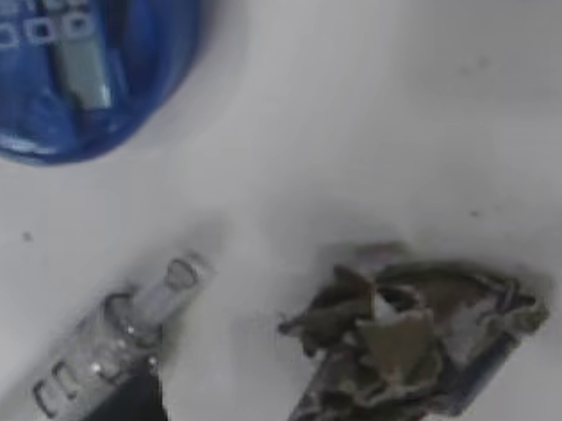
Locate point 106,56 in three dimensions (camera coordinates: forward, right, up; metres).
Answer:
(0.109, -0.021, 0.019)

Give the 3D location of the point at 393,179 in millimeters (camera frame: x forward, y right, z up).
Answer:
(128, 17, 5)

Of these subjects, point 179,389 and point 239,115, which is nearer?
point 239,115

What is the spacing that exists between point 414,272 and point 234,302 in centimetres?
2.9

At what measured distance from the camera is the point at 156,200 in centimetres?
13.6

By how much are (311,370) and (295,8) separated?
5.8cm

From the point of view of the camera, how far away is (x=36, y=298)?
0.478 ft

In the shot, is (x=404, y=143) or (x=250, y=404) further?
(x=250, y=404)

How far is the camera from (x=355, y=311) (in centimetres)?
12.2

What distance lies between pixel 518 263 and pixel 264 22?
5.2 cm

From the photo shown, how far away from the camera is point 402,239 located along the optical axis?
13.2 cm

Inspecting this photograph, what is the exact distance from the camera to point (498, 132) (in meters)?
0.12

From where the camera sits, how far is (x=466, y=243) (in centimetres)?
13.1

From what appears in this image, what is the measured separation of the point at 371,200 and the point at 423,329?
0.070 ft

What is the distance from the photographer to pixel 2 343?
5.90 inches

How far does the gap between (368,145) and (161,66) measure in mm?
33

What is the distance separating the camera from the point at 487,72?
0.12 metres

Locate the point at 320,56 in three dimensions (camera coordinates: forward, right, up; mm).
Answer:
(123, 6, 22)

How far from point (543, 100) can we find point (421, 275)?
3.2 centimetres

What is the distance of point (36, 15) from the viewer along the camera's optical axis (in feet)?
0.35

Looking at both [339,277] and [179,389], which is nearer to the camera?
[339,277]
